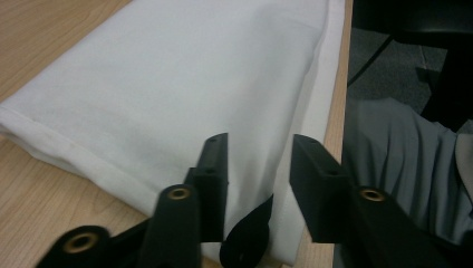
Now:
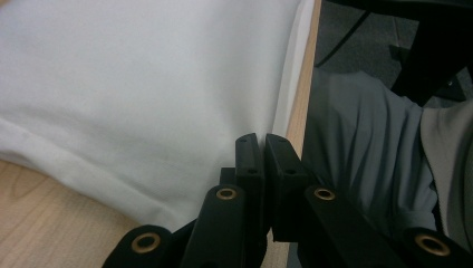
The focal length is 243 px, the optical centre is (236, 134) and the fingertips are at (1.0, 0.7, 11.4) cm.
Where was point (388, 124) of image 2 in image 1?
[421, 150]
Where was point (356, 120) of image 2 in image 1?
[387, 145]
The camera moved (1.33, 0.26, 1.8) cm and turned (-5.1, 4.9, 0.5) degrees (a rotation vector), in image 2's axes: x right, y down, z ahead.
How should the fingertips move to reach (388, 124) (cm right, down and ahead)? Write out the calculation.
Match in image 1: (421, 150)
Lens distortion: small
Without the rotation = (421, 150) rotated by (5.1, -4.9, -0.5) degrees = (390, 127)
Parallax in y = 127 - 124 = 3 px, too small to triangulate
Estimated depth: about 30.1 cm
Right of the camera: about 19.0 cm
Down from the camera: about -1.2 cm
Offset = (right, down, depth) - fingertips = (19.0, -1.2, 30.1) - (1.0, 0.7, 11.4) = (18.0, -1.9, 18.7) cm
Between the fingers? no
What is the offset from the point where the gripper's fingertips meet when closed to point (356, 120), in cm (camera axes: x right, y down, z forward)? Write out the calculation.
Match in image 1: (387, 145)
Lens distortion: small
Without the rotation = (387, 145) rotated by (5.1, -4.9, -0.5) degrees = (360, 122)
Parallax in x = 360 - 356 = 4 px, too small to triangulate
Estimated depth: about 29.9 cm
Right of the camera = (x - centre x) * depth / focal length = (356 - 236) * 29.9 / 243 = 14.8 cm
Down from the camera = (y - centre y) * depth / focal length = (120 - 134) * 29.9 / 243 = -1.7 cm
Offset = (right, down, depth) - fingertips = (14.8, -1.7, 29.9) - (1.0, 0.7, 11.4) = (13.8, -2.4, 18.5) cm
Between the fingers? no
